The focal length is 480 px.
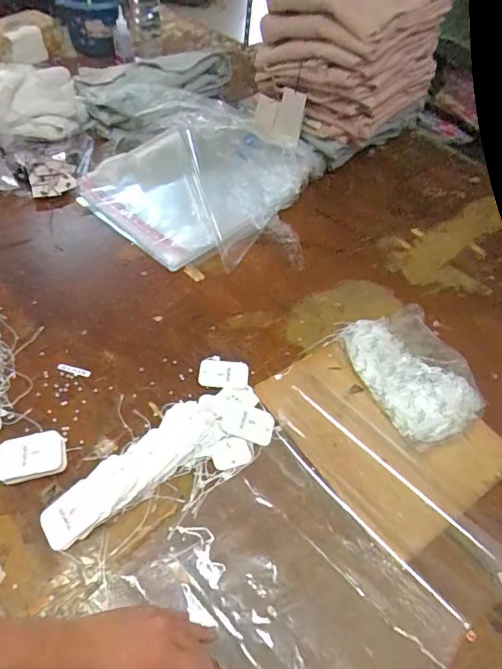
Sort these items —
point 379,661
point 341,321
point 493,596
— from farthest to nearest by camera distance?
1. point 341,321
2. point 493,596
3. point 379,661

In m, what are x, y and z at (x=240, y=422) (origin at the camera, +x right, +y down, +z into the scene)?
(-0.014, 0.118, 0.636)

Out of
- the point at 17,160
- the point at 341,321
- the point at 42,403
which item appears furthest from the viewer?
the point at 17,160

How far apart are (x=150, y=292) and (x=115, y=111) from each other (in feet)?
1.362

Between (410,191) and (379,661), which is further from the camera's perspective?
(410,191)

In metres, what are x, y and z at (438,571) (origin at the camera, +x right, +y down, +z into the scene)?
(0.213, 0.269, 0.545)

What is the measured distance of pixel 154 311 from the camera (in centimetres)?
75.7

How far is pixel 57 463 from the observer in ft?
1.863

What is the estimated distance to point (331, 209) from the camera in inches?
36.01

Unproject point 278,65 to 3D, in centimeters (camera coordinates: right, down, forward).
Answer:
(5.2, -51.5, 91.2)

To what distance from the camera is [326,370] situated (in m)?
0.694

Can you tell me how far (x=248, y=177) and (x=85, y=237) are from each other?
322 mm

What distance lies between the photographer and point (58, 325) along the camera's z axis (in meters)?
0.719

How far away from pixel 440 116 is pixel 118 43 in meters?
1.501

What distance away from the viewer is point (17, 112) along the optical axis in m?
0.920

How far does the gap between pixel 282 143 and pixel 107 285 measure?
429 millimetres

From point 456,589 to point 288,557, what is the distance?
0.619ft

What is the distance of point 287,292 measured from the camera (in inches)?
31.38

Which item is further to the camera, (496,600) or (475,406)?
(475,406)

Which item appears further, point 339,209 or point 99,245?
point 339,209

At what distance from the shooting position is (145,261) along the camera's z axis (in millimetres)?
809

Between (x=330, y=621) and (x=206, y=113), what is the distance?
88.3cm

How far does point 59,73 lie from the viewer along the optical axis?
1.047 m
